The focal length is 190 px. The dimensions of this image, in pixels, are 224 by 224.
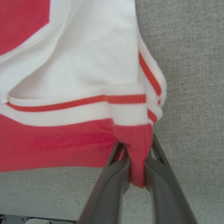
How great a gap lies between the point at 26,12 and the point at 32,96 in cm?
6.2

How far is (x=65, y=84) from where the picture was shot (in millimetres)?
140

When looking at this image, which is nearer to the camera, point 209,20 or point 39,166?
point 209,20

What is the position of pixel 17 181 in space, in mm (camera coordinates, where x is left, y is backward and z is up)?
(90, -183, -66)

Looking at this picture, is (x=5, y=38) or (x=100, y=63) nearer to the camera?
(x=100, y=63)

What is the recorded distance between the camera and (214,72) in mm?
121

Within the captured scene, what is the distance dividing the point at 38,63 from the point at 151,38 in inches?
3.20

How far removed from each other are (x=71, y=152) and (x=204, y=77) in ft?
0.370

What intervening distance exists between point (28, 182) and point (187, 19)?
189mm

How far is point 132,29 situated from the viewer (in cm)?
12.0

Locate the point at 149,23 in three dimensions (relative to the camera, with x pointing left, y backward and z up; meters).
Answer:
(-0.025, -0.128, 0.059)

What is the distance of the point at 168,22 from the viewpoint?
0.125 meters

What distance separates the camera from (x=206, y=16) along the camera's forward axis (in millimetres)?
118

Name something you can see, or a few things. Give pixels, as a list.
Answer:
- striped sleeve band [68, 102]

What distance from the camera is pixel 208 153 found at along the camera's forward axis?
0.130 meters

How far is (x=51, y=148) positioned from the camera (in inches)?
6.11

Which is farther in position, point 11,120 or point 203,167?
point 11,120

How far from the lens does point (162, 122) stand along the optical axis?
0.441 feet
